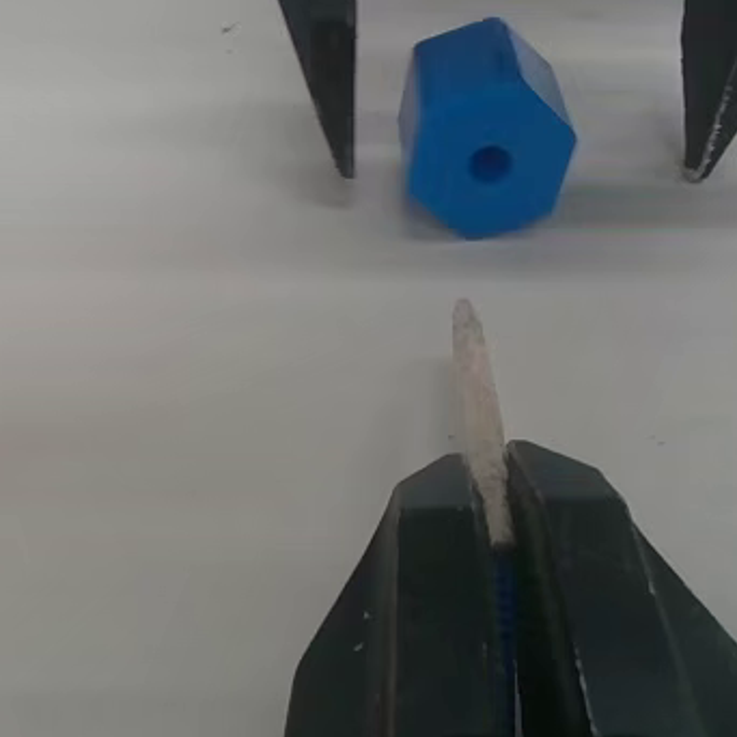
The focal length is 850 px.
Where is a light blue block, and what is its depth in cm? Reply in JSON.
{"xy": [488, 136], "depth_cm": 15.4}
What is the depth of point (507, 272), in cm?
15.7
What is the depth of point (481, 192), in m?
0.16
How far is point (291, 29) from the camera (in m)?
0.16
